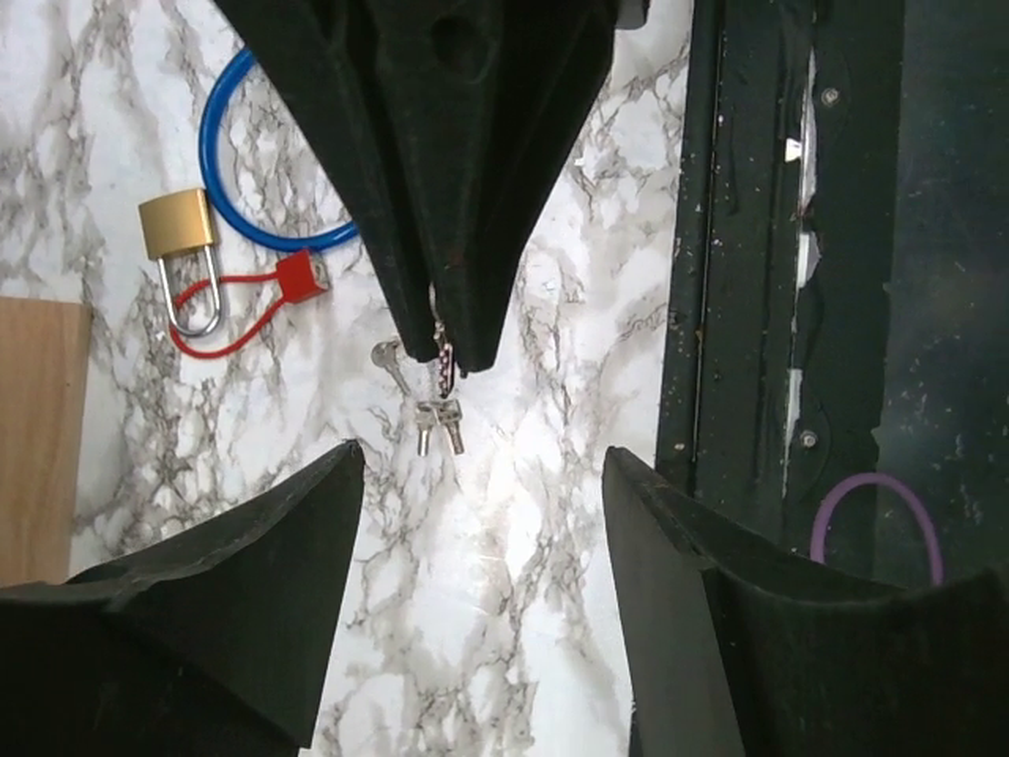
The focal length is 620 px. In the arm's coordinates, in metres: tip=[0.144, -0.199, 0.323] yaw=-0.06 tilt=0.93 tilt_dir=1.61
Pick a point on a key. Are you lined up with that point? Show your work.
Key: pixel (450, 413)
Spot straight below the gripper: (556, 432)
Offset right in the image ≈ -0.080 m
Offset up in the image ≈ 0.014 m
Image right, in the arm's axes = (cos(yaw), sin(yaw)) = (cos(-0.06), sin(-0.06)) = (0.998, -0.060)
Image up, in the arm's axes = (-sin(yaw), cos(yaw)) = (0.060, 0.998)
Move = offset right * image right + offset up * image up = -0.080 * (0.998, -0.060) + 0.014 * (0.060, 0.998) = (-0.079, 0.019) m
New position = tip + move = (0.144, -0.199) + (-0.079, 0.019) = (0.065, -0.180) m
Distance to move = sqrt((-0.079)^2 + 0.019^2) = 0.081 m
Lined up (within 0.02 m)? 0.081 >= 0.02, so no
